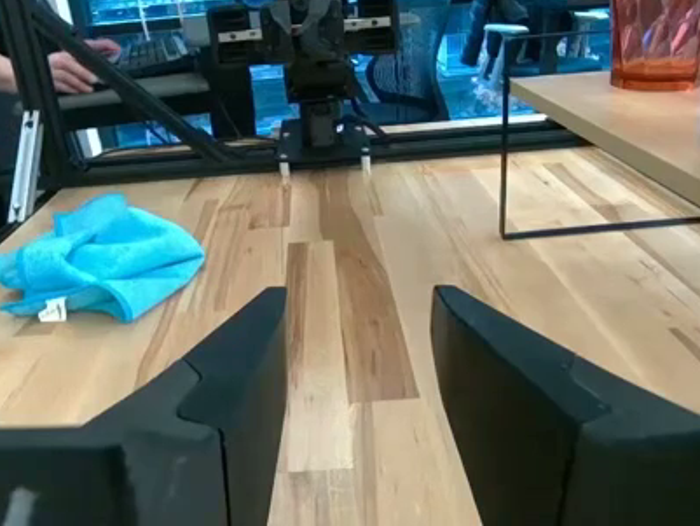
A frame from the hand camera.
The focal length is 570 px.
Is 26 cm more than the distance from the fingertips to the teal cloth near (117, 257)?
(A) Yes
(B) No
B
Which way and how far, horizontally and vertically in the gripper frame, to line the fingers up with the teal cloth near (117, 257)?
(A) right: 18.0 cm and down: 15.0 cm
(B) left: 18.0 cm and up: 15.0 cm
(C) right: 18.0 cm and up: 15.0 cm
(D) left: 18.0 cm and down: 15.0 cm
D
